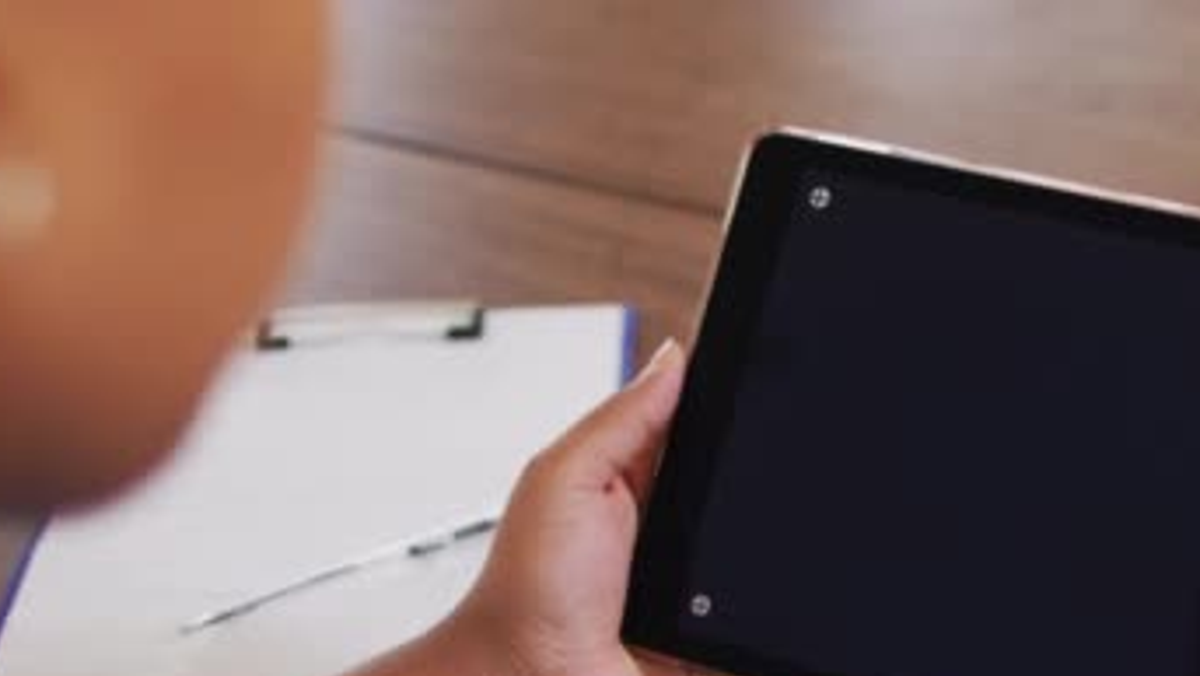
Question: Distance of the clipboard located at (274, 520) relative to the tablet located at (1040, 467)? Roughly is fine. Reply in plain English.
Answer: The Euclidean distance from the tablet located at (1040, 467) to the clipboard located at (274, 520) measures 32cm.

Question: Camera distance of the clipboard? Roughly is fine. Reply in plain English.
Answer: In this image, the depth of the clipboard is roughly 107cm.

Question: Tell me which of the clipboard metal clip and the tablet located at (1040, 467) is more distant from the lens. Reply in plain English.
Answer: Given the clipboard metal clip and the tablet located at (1040, 467), the farther one from the lens is the clipboard metal clip.

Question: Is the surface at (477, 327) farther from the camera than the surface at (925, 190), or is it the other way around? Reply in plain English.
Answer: Between the surface at (477, 327) and the surface at (925, 190), the object deeper in the scene is the surface at (477, 327).

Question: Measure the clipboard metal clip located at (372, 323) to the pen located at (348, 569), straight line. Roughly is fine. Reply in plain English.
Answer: From the clipboard metal clip located at (372, 323) to the pen located at (348, 569) it is 15cm.

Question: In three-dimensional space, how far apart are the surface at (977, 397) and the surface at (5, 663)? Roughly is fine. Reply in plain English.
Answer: The distance from the surface at (977, 397) to the surface at (5, 663) is 36cm.

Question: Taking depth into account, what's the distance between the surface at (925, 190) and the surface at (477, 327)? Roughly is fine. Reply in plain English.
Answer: The surface at (925, 190) and the surface at (477, 327) are 27cm apart.

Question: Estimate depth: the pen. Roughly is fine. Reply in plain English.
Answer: From the viewpoint of this photo, the pen is 104cm away.

